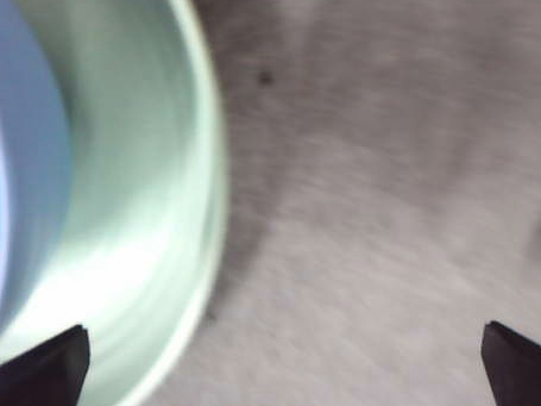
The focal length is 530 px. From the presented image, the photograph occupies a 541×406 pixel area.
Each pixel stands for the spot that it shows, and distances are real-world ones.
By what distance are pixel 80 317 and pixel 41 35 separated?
0.295ft

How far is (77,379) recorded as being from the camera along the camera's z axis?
0.119 meters

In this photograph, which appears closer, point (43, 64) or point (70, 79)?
point (43, 64)

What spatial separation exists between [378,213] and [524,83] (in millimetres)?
51

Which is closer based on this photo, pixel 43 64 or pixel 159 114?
pixel 43 64

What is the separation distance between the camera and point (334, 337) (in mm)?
165

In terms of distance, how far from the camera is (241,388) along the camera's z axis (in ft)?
0.581

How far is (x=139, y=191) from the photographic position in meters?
0.168

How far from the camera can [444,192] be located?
5.81 inches

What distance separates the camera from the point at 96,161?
172 millimetres

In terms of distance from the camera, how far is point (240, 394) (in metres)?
0.178

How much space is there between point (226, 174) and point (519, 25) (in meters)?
0.088

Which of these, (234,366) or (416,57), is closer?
(416,57)

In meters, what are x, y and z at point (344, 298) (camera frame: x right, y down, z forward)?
(0.022, 0.029, 0.161)

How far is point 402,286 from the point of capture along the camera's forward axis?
15.6cm

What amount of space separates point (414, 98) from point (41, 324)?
0.465 feet

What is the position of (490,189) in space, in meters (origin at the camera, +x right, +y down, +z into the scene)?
(0.060, -0.004, 0.144)

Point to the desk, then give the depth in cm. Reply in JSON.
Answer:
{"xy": [407, 142], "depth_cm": 14.7}
